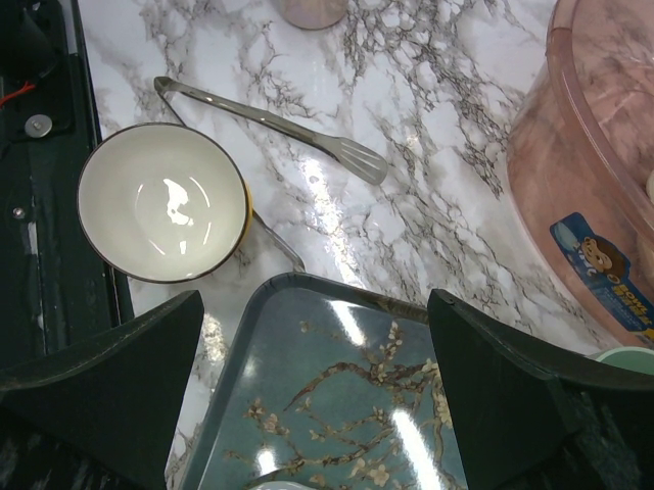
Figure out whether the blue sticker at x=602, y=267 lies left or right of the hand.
right
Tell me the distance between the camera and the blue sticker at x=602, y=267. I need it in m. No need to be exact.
approx. 0.30 m
